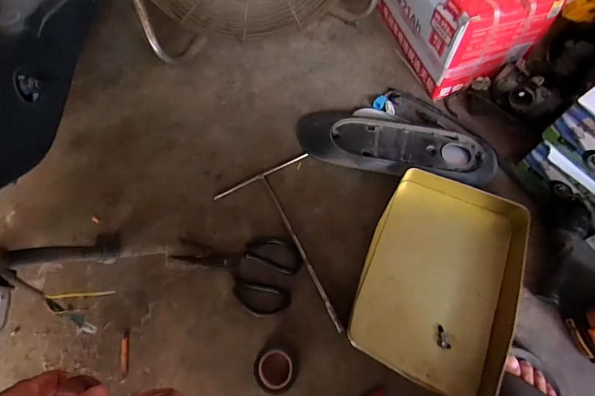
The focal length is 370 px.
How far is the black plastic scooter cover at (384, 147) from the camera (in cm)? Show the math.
Opposite edges: (295, 129), (497, 167)
True size parallel to the image plane ≈ 39.3 cm
Apparent size = √((497 − 295)² + (167 − 129)²) = 206 px
Distance = focal length × true size ÷ apparent size = 370 × 39.3 ÷ 206 = 70.6 cm
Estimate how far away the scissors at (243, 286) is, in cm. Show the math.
Opposite edges: (181, 239), (286, 309)
True size parallel to the image plane ≈ 21.4 cm
Apparent size = √((286 − 181)² + (309 − 239)²) = 126 px
Distance = focal length × true size ÷ apparent size = 370 × 21.4 ÷ 126 = 62.8 cm
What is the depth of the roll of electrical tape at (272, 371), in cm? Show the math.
Opposite edges: (274, 347), (274, 394)
True size parallel to the image plane ≈ 6.8 cm
Apparent size = 394 − 347 = 47 px
Distance = focal length × true size ÷ apparent size = 370 × 6.8 ÷ 47 = 53.5 cm
